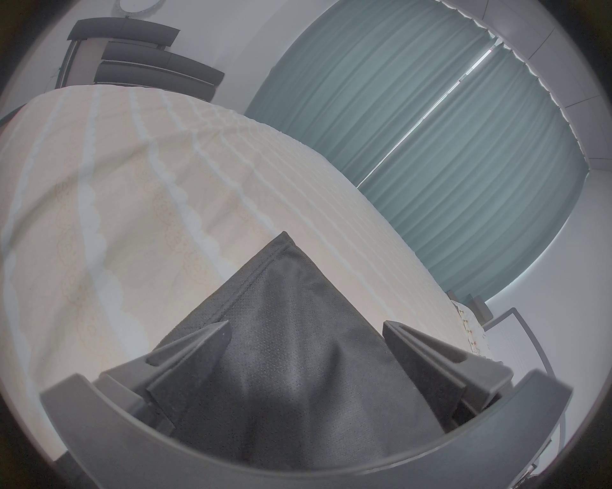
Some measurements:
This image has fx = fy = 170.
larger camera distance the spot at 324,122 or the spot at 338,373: The spot at 324,122
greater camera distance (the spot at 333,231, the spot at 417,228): The spot at 417,228
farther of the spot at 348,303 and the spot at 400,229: The spot at 400,229
